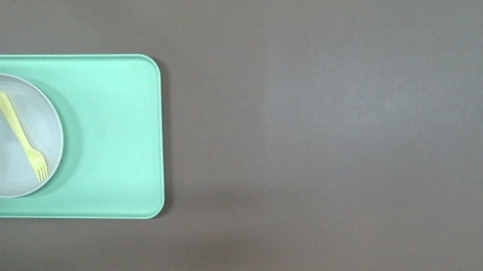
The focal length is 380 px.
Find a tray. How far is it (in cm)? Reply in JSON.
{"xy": [105, 96], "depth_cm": 61.3}
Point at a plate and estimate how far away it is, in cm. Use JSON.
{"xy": [9, 177], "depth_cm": 63.2}
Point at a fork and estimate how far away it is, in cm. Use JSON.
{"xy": [37, 161], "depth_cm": 62.4}
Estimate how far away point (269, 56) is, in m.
0.596
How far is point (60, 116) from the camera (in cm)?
61.9
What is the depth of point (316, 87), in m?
0.599
